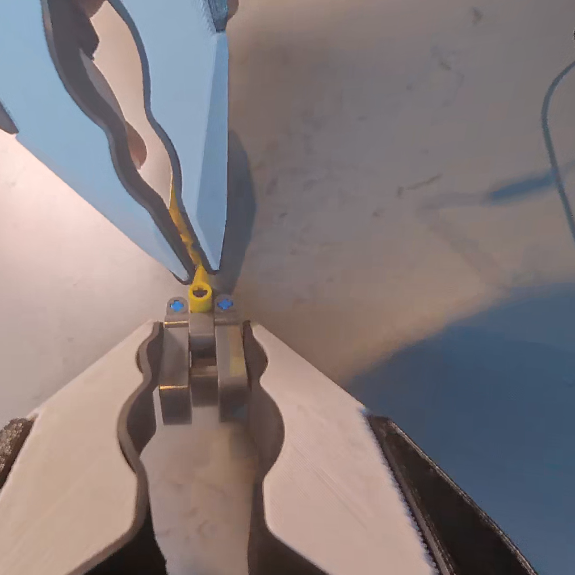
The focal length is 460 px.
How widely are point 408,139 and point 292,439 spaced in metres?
0.134

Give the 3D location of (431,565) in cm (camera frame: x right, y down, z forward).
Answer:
(2.1, 4.1, 6.5)

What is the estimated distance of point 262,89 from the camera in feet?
0.697

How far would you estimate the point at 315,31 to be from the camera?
220 millimetres

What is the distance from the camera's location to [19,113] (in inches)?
4.91

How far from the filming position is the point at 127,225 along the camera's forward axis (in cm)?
14.2

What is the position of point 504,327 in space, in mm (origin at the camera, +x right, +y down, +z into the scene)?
(64, 14, 150)

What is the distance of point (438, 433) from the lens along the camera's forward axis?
0.457ft

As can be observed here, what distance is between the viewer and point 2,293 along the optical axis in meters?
0.194

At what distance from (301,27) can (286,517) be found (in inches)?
8.27

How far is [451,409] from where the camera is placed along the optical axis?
142mm

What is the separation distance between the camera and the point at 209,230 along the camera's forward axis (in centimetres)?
14.7

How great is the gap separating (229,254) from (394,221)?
0.059 meters

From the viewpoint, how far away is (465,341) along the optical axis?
0.150 metres

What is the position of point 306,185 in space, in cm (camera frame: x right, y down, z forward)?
(0.6, -3.6, 18.7)
